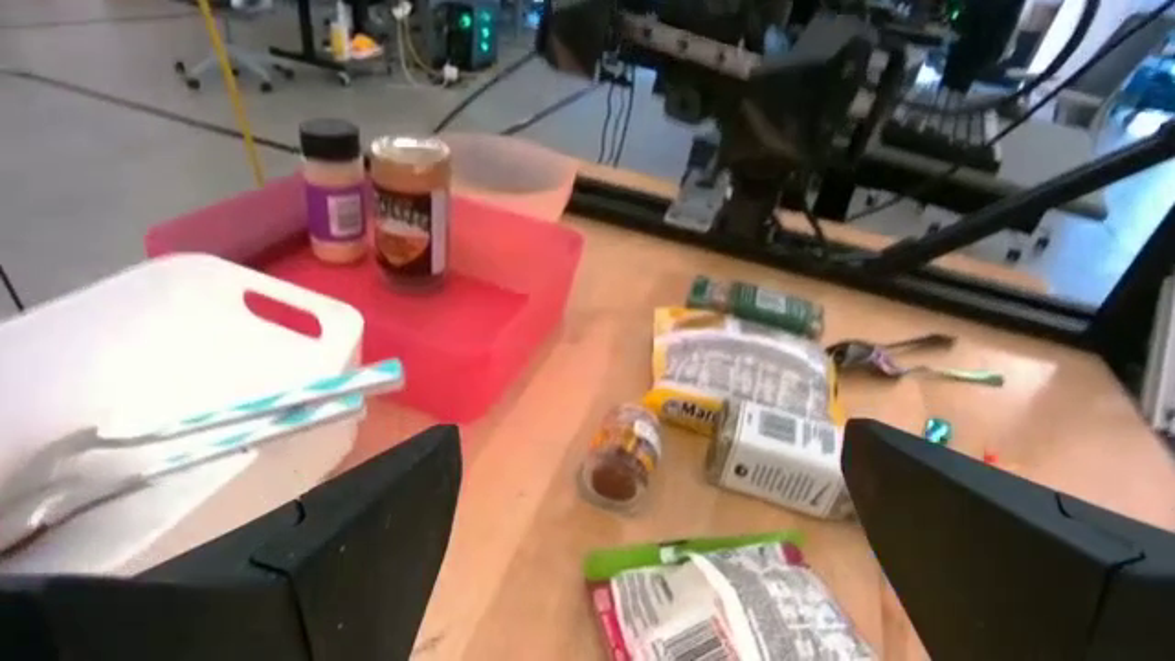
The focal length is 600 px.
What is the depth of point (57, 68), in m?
3.34
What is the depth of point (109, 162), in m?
2.49
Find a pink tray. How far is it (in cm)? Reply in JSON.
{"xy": [463, 331], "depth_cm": 45.7}
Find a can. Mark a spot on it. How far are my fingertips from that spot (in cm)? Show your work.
Where the fingertips would meet: at (647, 440), depth ≈ 11.0 cm
Can: at (410, 158), depth ≈ 43.4 cm
Forward = object depth - fingertip depth = 43.4 - 11.0 = 32.4 cm
Right of the fingertips ≈ -14.3 cm
Down from the fingertips ≈ -14.9 cm
Distance = √(forward² + right² + down²) = √(32.4² + (-14.3)² + (-14.9)²) = 38.4 cm
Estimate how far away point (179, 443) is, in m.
0.29
